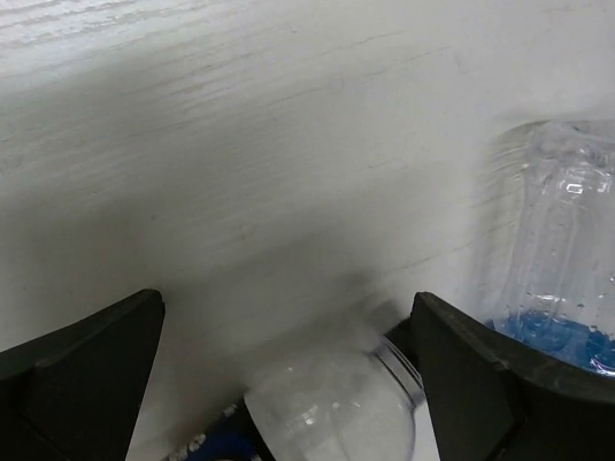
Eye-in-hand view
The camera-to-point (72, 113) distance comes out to twelve centimetres.
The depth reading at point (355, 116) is fifteen centimetres.
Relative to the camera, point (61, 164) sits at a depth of thirteen centimetres.
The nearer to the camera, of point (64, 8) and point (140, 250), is point (64, 8).
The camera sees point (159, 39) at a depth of twelve centimetres.
